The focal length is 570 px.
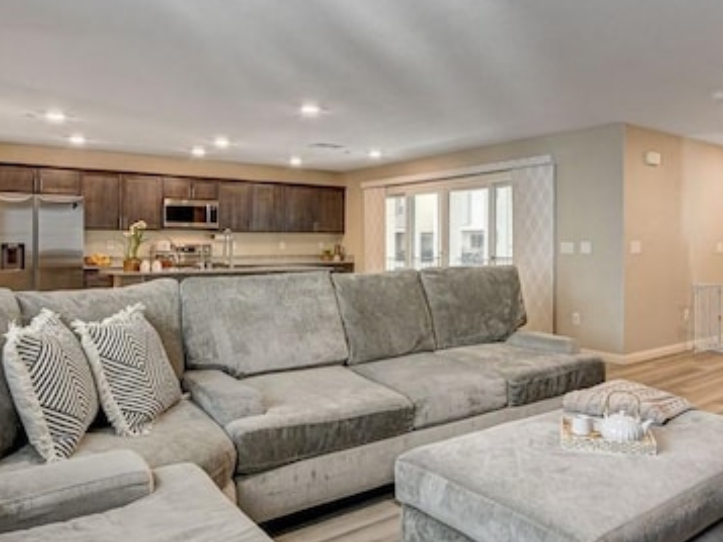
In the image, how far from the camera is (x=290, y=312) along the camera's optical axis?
334 cm

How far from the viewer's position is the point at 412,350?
3642mm

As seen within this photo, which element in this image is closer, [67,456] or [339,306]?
[67,456]

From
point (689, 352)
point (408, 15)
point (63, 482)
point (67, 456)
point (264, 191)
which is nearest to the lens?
point (63, 482)

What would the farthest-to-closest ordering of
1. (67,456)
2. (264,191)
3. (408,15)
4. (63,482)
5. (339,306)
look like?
(264,191) > (339,306) > (408,15) > (67,456) > (63,482)

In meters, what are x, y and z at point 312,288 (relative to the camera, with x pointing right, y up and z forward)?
(-0.26, -0.10, 3.50)

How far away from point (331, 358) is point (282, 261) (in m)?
6.12

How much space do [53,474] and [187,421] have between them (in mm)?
711

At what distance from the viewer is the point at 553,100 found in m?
4.49

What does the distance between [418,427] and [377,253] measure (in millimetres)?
6114

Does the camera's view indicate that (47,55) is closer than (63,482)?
No

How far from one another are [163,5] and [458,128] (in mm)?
3439

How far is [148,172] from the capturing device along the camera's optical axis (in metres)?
8.16

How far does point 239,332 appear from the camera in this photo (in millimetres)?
3139

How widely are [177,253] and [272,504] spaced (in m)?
6.33

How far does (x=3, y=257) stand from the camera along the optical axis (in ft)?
23.7

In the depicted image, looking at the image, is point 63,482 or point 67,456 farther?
point 67,456

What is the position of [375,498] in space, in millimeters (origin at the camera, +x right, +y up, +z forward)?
(88, -1075, 2785)

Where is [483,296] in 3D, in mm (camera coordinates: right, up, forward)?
(888, -178, 4025)

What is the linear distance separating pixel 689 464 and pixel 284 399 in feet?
5.57

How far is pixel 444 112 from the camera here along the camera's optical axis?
5086 millimetres

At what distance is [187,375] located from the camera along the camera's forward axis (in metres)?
2.94

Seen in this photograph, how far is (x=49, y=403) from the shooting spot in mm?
2072
